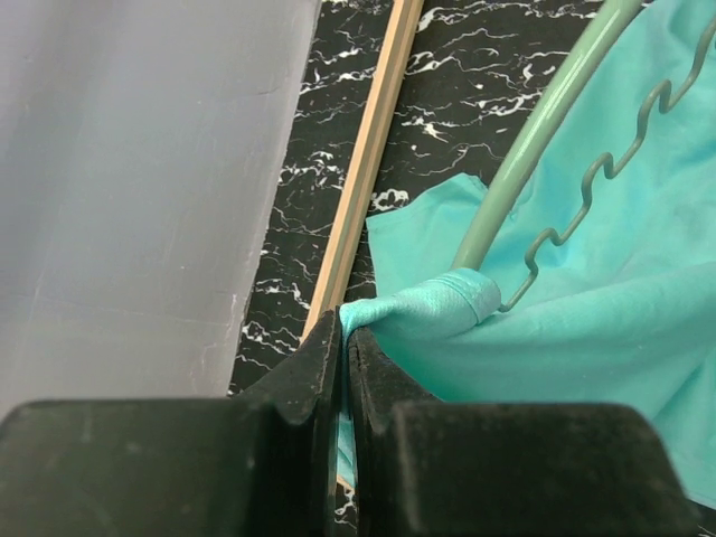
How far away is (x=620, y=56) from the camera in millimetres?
345

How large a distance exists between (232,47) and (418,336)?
52.0 centimetres

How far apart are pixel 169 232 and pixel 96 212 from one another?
8.1 cm

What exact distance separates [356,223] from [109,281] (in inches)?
10.72

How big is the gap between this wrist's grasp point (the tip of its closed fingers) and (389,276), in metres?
0.314

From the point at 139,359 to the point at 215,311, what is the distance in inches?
4.27

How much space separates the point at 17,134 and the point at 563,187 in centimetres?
47.8

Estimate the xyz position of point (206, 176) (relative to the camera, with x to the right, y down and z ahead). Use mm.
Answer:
(-175, -116, 533)

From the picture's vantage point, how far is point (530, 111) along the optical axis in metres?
0.422

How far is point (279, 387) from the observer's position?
8.6 centimetres

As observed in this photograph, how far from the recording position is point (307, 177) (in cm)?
56.7

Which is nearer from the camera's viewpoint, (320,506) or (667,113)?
(320,506)

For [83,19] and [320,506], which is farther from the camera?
[83,19]

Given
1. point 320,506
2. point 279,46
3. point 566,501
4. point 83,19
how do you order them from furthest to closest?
point 279,46, point 83,19, point 320,506, point 566,501

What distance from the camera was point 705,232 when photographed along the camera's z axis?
0.285m

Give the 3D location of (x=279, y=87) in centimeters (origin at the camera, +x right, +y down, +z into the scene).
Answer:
(-9.6, -25.0, 59.6)

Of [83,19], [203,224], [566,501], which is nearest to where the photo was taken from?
[566,501]

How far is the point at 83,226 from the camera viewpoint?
43.6 cm

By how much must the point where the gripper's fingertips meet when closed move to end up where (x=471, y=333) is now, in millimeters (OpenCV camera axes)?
(47, 5, 15)

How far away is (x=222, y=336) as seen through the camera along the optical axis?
58.2cm

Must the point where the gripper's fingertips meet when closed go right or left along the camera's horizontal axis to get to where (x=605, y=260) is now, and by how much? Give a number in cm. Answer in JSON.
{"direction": "right", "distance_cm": 19.3}

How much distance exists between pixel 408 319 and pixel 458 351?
0.035 m

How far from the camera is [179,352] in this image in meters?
0.539

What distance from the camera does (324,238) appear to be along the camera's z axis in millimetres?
532

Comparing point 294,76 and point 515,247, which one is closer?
point 515,247

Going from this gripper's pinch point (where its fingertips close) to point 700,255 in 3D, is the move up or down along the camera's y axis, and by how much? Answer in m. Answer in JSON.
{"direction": "up", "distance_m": 0.029}

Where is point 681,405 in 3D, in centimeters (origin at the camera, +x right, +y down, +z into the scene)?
(22.3, 9.0, 29.1)
